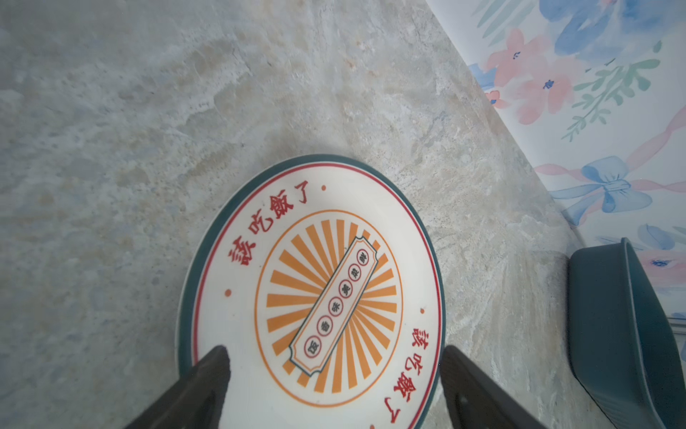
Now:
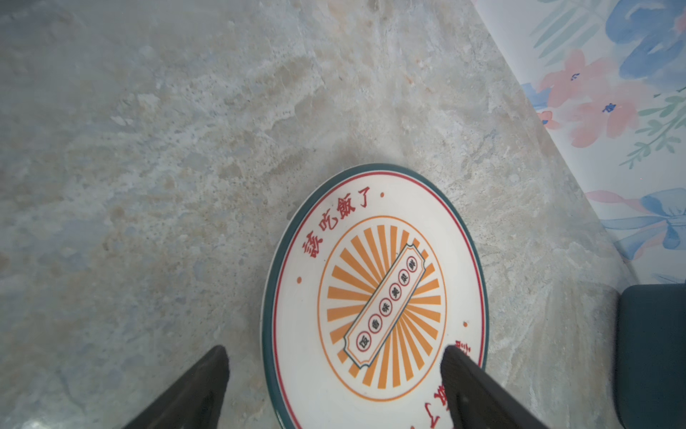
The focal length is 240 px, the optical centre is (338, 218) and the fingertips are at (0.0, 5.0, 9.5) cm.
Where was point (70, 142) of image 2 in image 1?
out of view
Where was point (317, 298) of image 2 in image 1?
[253, 309]
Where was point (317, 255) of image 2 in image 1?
[250, 262]
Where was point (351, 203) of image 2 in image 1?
[287, 200]
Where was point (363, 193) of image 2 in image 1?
[301, 188]
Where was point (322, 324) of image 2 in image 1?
[262, 337]
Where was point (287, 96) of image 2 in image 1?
[203, 86]
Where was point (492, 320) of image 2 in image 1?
[451, 302]
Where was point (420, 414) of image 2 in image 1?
[380, 410]
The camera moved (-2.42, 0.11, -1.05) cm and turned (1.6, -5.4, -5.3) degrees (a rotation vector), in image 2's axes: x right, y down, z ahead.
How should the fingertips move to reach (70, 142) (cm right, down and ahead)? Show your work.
Same point in image 1: out of view, so can't triangulate
Depth ≈ 10.4 cm
Right of the camera ≈ -11.6 cm
Down from the camera ≈ -3.1 cm
Offset = (right, down, depth) − fingertips = (-11.6, -3.1, 10.4) − (0.0, 5.0, 9.5) = (-11.6, -8.1, 0.9) cm
If I closed now, would that point be between the fingertips? no
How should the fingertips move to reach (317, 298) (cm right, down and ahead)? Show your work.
Same point in image 1: (253, 309)
Lens distortion: small
Without the rotation = (253, 309) rotated by (-1.6, 5.4, 5.3) degrees = (269, 307)
Parallax in x = 269 − 317 = -48 px
Pixels from centre = 269 − 338 = -69 px
Depth = (focal length × move right − pixels from centre × move ahead) ÷ parallax = (240 × (-2.42) − (-69) × (-1.05)) ÷ (-48) = (-580.8 − 72.45) ÷ (-48) = -653.25 ÷ (-48) = 13.6 cm
Right of the camera ≈ -1.2 cm
Down from the camera ≈ 4.2 cm
Offset = (right, down, depth) − fingertips = (-1.2, 4.2, 13.6) − (0.0, 5.0, 9.5) = (-1.2, -0.8, 4.1) cm
If I closed now, would that point be between the fingertips? no
